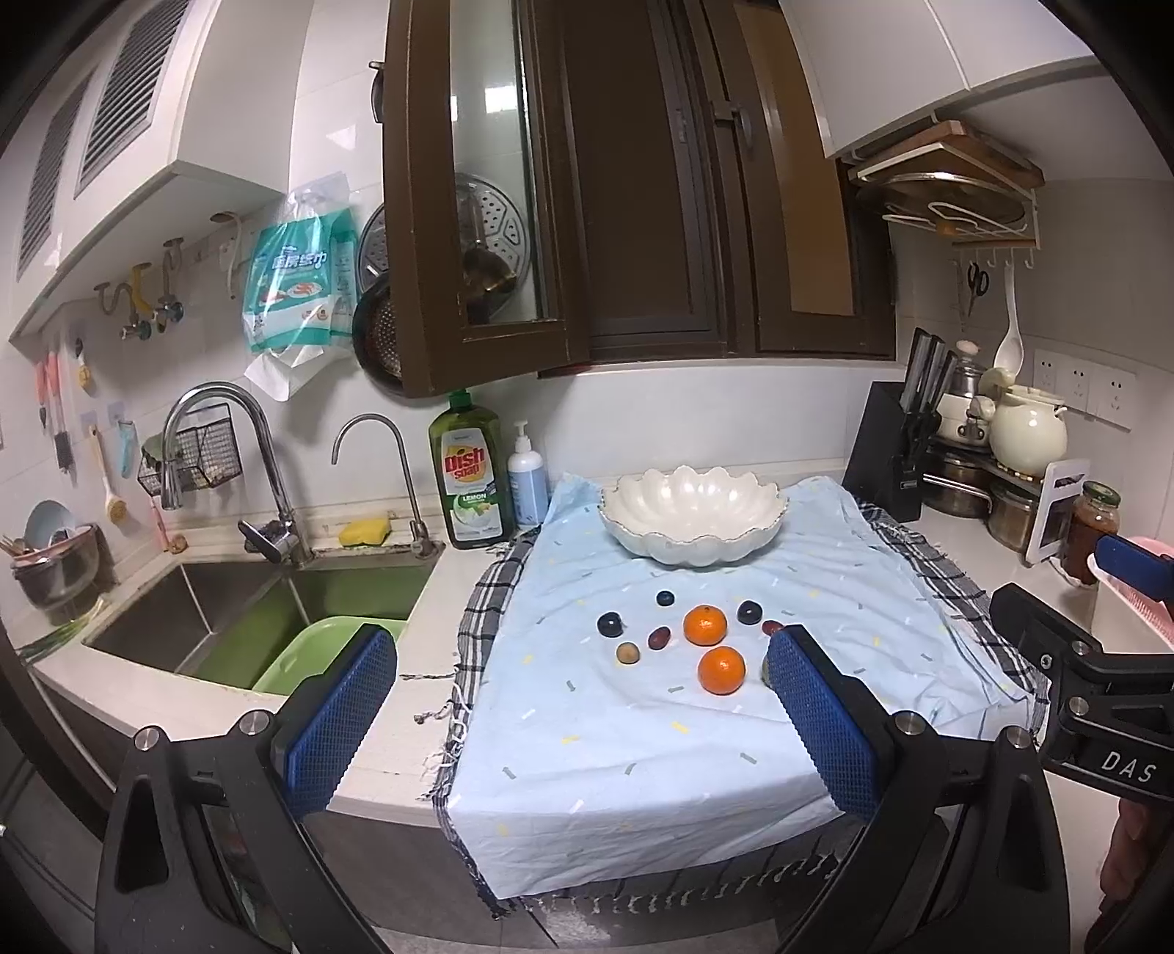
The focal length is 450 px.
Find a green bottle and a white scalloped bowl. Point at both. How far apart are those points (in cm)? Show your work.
Green bottle: pixel (467, 435), depth: about 65.2 cm
White scalloped bowl: pixel (682, 518), depth: about 73.1 cm
Offset in the image plane: about 36.0 cm
Depth offset = 73.1 - 65.2 = 7.9 cm
Distance = sqrt(offset in the image plane^2 + depth offset^2) = sqrt(36.0^2 + 7.9^2) = 36.9 cm
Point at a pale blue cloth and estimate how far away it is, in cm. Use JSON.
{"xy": [596, 770], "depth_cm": 30.9}
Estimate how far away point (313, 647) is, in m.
0.696
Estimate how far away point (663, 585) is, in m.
0.561
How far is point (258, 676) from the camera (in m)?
0.588
